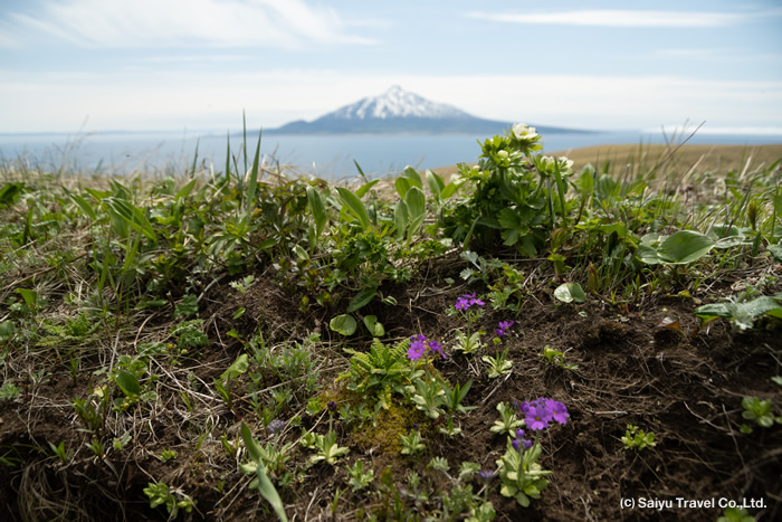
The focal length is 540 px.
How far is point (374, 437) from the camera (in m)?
0.452
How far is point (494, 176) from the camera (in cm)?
60.6
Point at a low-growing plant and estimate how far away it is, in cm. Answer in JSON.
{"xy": [528, 452], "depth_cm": 41.9}
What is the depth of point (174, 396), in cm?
52.0
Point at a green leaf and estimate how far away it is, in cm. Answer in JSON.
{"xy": [253, 181], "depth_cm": 63.3}
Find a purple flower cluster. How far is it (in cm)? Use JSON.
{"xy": [543, 413], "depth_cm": 41.1}
